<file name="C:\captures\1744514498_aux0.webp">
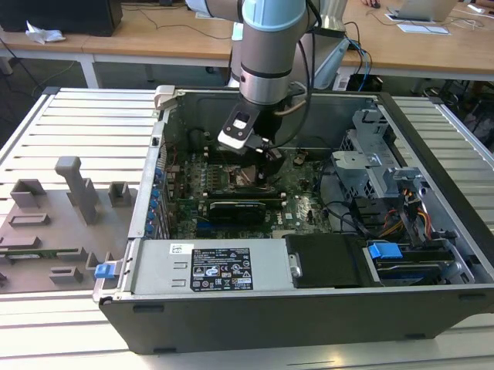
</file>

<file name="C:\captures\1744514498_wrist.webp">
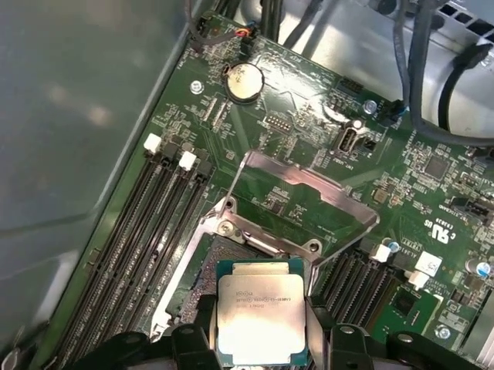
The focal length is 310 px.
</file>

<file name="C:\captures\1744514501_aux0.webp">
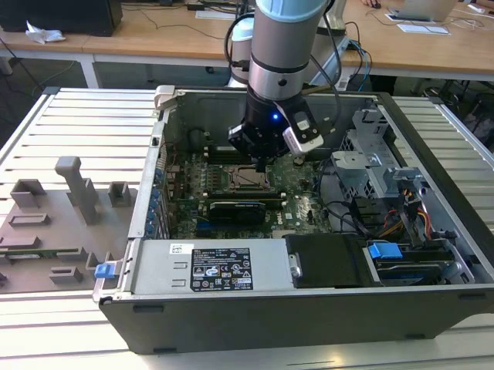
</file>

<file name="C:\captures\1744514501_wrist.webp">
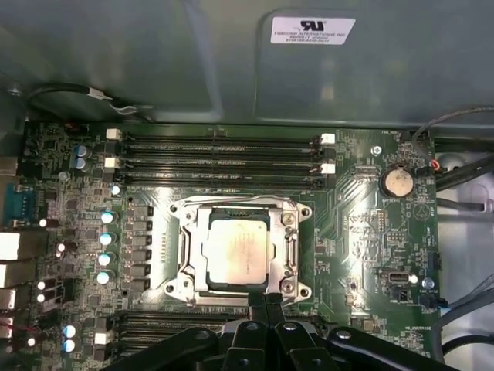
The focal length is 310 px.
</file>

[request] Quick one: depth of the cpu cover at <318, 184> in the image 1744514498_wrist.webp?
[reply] Estimated at 178 mm.
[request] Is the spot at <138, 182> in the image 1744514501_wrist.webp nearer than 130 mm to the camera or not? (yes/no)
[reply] no
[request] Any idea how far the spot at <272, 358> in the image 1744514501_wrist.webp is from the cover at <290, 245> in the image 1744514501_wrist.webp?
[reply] Around 104 mm, point to point.
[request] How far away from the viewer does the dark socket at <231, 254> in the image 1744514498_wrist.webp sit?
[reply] 175 mm.
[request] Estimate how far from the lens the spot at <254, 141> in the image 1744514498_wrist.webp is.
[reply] Estimated at 177 mm.
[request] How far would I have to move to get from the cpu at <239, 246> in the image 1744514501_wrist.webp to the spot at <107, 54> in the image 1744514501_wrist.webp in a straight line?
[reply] ~136 mm
